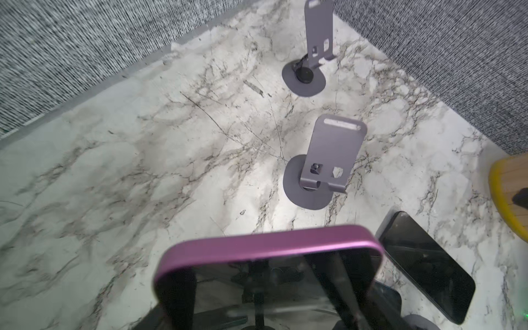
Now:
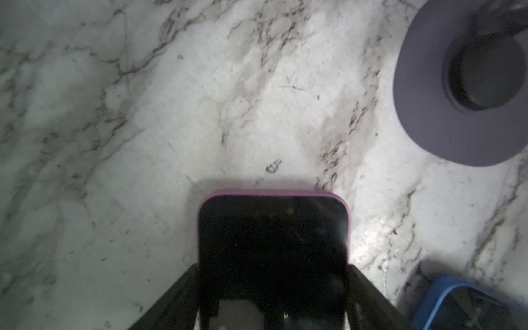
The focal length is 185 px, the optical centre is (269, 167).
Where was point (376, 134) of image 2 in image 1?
[278, 200]
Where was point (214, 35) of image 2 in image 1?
[223, 169]
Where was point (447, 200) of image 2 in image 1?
[307, 223]
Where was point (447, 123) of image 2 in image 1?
[302, 195]
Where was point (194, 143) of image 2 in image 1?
[213, 205]
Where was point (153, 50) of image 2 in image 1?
[202, 174]
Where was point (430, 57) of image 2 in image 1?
[293, 175]
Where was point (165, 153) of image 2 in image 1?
[202, 208]
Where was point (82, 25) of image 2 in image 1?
[178, 166]
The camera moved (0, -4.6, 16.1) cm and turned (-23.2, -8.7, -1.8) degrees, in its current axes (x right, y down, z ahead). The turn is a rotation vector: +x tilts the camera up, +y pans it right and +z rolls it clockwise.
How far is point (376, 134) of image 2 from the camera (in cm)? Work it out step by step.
Match in image 1: (278, 200)
Lens distortion: small
Without the rotation = (278, 200) rotated by (23.2, 8.7, 1.8) degrees = (307, 125)
Parallax in x = 307 - 376 = -69 px
Pixels from centre = 307 - 269 = 38 px
Depth = (focal length * move right - pixels from centre * move ahead) / parallax = (185 * 0 - 38 * 16.1) / (-69) = (0 - 611.8) / (-69) = -611.8 / (-69) = 8.9 cm
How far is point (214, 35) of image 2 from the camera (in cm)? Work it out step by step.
Match in image 1: (223, 169)
Lens distortion: small, but non-square pixels can throw off triangulation
Depth ~ 8.4 cm
